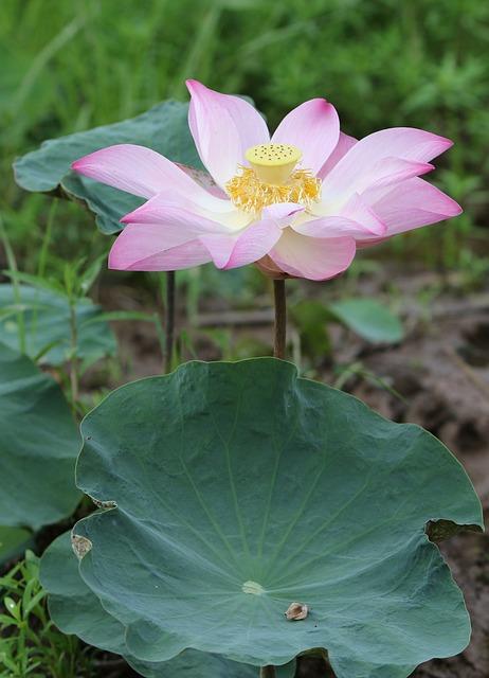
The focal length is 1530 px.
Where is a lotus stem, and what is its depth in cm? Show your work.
Pixel: (169, 320)
Edges: (167, 372), (170, 271)
Span in the image = √((170 - 167)² + (372 - 271)²) = 101 px
Actual span ≈ 6.8 cm
Depth = focal length · actual span / span in the image = 1530 · 6.8 / 101 = 103.0 cm
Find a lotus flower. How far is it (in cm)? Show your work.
Pixel: (272, 192)
Edges: (75, 170), (450, 198)
Span in the image = √((450 - 75)² + (198 - 170)²) = 376 px
Actual span ≈ 21.0 cm
Depth = focal length · actual span / span in the image = 1530 · 21.0 / 376 = 85.5 cm
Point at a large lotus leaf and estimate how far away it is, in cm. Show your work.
Pixel: (269, 520)
Edges: (78, 463), (456, 587)
Span in the image = √((456 - 78)² + (587 - 463)²) = 398 px
Actual span ≈ 22.1 cm
Depth = focal length · actual span / span in the image = 1530 · 22.1 / 398 = 85.0 cm
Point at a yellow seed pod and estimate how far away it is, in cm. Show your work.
Pixel: (273, 161)
Edges: (248, 161), (297, 161)
Span in the image = 297 - 248 = 49 px
Actual span ≈ 2.9 cm
Depth = focal length · actual span / span in the image = 1530 · 2.9 / 49 = 90.6 cm
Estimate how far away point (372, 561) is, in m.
0.834
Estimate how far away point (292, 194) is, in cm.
89.4
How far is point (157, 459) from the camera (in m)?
0.866
